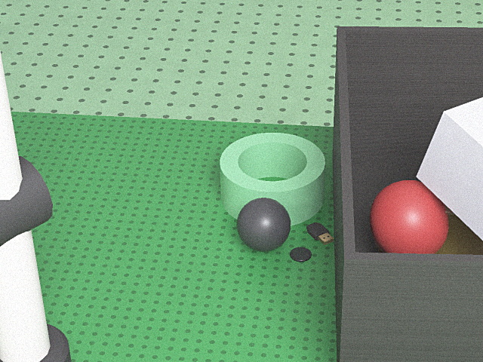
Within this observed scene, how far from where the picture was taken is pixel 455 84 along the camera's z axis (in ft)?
4.05

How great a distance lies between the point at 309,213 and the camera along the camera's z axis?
120.4 centimetres

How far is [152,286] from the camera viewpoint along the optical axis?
1.12 meters

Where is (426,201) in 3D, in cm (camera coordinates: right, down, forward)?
(18.0, 2.0, 107.8)

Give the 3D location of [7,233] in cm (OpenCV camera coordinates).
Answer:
(-18.8, 4.2, 88.9)

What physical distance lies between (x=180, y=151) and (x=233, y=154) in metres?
0.11

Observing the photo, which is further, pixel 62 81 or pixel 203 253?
pixel 62 81

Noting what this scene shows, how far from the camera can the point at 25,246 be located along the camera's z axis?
919 millimetres

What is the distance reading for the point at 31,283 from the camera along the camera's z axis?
3.091ft

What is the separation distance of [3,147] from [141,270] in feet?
1.05

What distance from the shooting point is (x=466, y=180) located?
1031 millimetres

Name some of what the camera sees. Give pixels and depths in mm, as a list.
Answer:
- plug [319,233]: 1176 mm

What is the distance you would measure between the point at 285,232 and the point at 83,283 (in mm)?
213

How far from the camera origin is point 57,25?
128.17 inches

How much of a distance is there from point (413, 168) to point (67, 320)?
0.44 m

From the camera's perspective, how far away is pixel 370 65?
4.024 feet

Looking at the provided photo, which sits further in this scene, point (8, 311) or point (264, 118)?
point (264, 118)

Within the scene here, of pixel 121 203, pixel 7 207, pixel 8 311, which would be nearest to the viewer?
pixel 7 207
